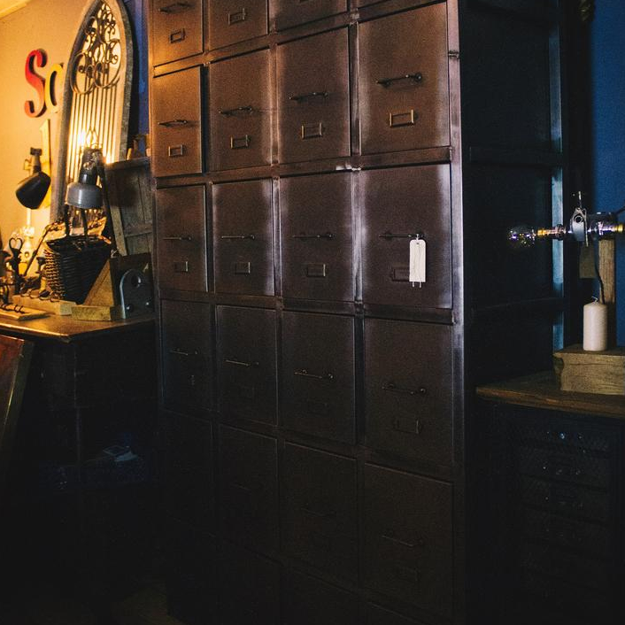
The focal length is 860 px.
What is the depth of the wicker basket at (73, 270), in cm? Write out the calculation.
Opposite edges: (78, 235), (78, 304)
Physical size ≈ 30.8 cm
Apparent size = 304 - 235 = 69 px
Distance from the camera = focal length × physical size / apparent size = 860 × 30.8 / 69 = 383.9 cm
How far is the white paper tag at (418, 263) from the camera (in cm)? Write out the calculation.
Opposite edges: (418, 237), (417, 284)
Physical size ≈ 12.8 cm
Apparent size = √((418 - 417)² + (284 - 237)²) = 47 px
Distance from the camera = focal length × physical size / apparent size = 860 × 12.8 / 47 = 234.2 cm
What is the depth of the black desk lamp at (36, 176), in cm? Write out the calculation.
Opposite edges: (42, 151), (22, 207)
Physical size ≈ 34.1 cm
Apparent size = √((42 - 22)² + (207 - 151)²) = 59 px
Distance from the camera = focal length × physical size / apparent size = 860 × 34.1 / 59 = 497.1 cm
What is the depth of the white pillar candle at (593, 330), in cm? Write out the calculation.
Opposite edges: (595, 301), (594, 352)
Physical size ≈ 13.3 cm
Apparent size = √((595 - 594)² + (352 - 301)²) = 51 px
Distance from the camera = focal length × physical size / apparent size = 860 × 13.3 / 51 = 224.3 cm
